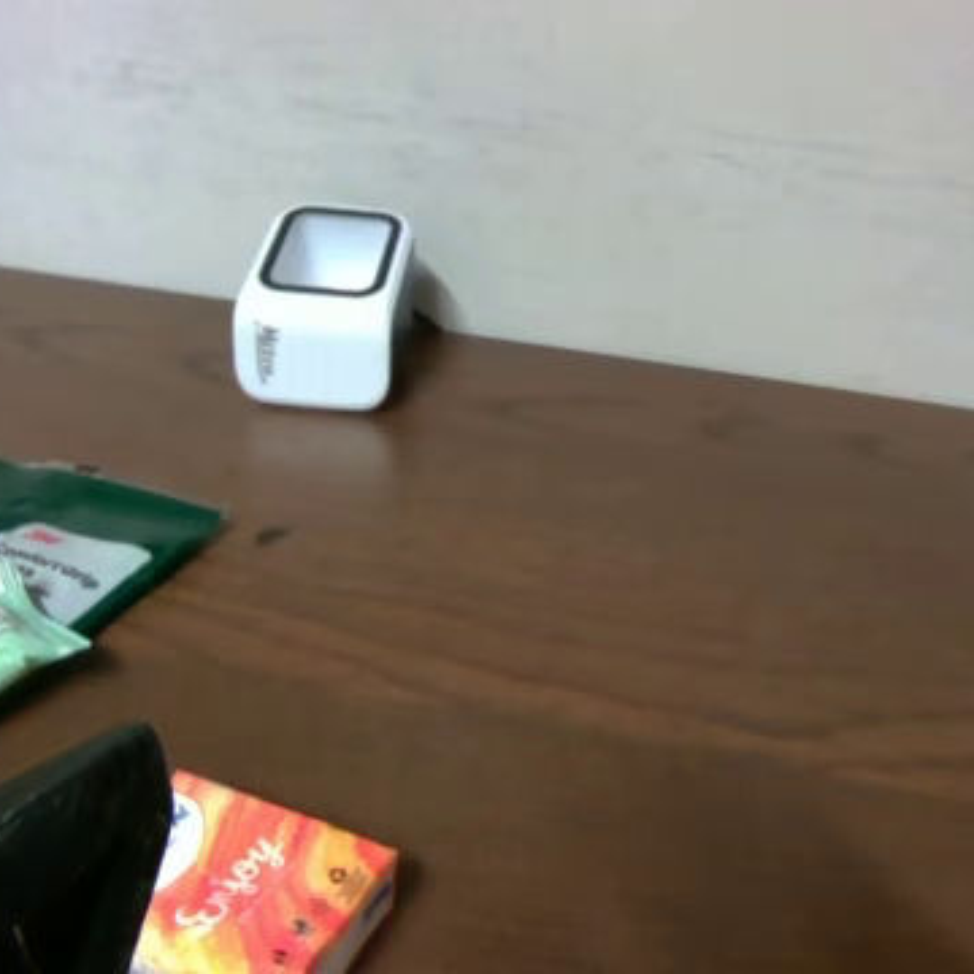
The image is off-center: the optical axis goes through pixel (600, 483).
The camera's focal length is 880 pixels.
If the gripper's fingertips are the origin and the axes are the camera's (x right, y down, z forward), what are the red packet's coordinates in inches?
(-3.2, 2.6, 5.0)
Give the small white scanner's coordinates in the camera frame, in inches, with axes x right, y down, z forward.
(-6.0, -3.9, 19.0)
